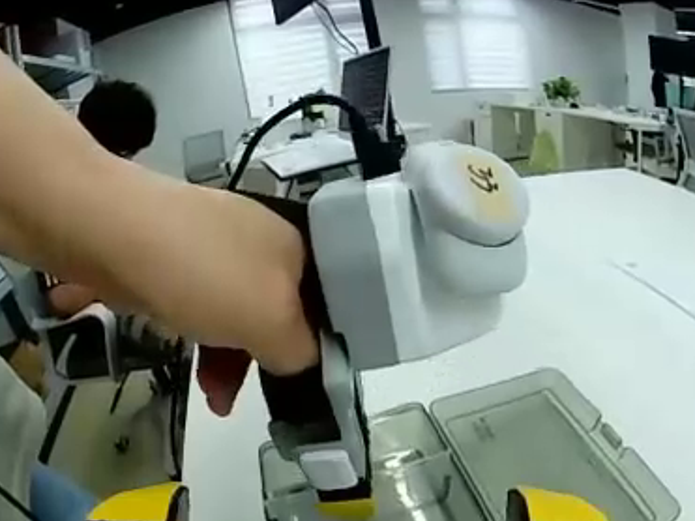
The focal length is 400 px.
How much farther point x=474, y=104 is than point x=143, y=450 from the camera: 319.0 cm.
The camera sees point x=325, y=336 at a depth of 13.9 cm.
The camera depth at point x=156, y=458 is 114.4 cm.
Taking depth into account, point x=178, y=312 and point x=143, y=450 are 143.0 cm apart.
Relative to the camera, point x=463, y=270 sits at a depth of 11.8 cm.
